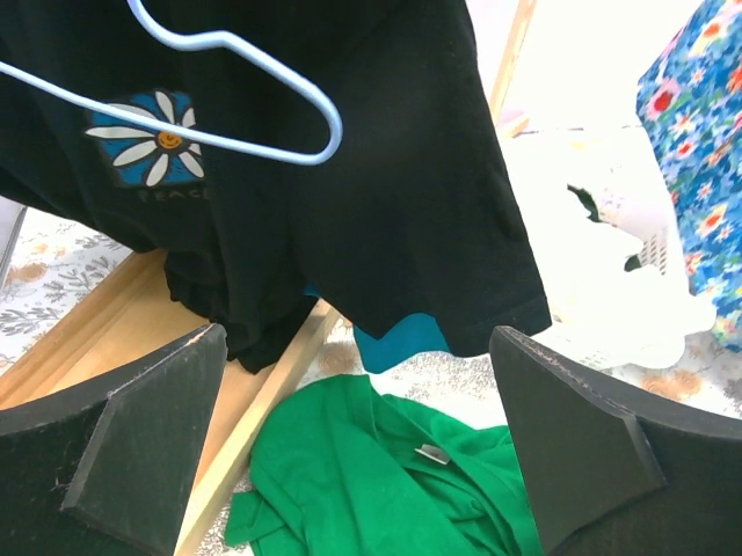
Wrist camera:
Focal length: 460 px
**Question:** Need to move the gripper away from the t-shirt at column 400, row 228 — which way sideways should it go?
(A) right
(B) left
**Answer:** (B) left

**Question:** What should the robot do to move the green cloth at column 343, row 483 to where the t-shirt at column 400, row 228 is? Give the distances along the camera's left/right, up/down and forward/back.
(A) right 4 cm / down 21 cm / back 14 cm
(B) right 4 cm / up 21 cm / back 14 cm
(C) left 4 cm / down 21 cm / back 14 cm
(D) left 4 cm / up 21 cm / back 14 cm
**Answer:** (B) right 4 cm / up 21 cm / back 14 cm

